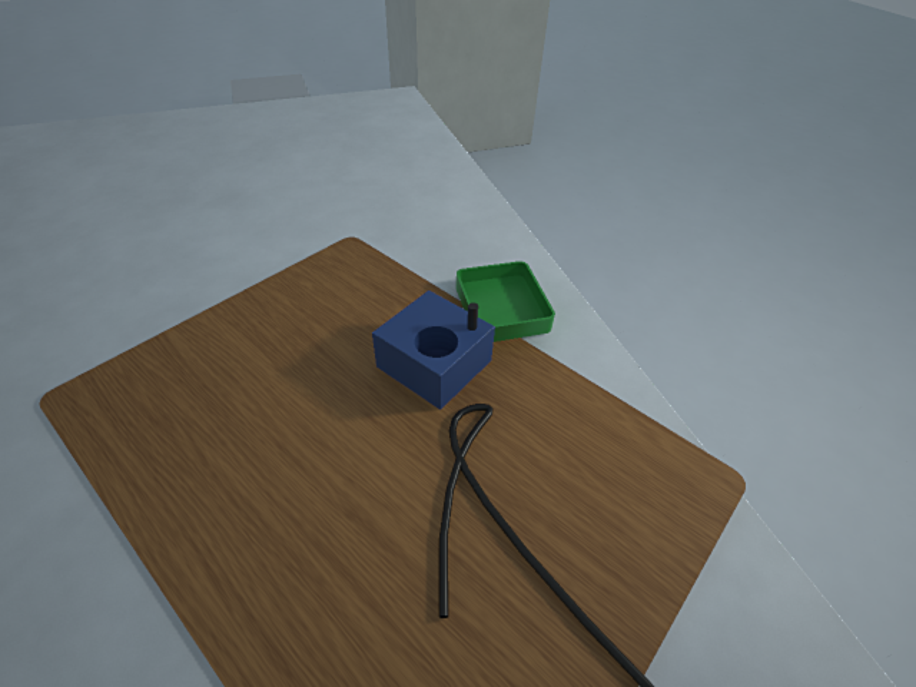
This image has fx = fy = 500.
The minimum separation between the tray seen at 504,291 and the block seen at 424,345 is 0.9 cm.
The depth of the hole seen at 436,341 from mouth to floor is 2.3 cm.
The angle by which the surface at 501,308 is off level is 0 deg.
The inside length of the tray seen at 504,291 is 7.3 cm.
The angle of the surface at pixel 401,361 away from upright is 1 deg.
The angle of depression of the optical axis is 46 deg.
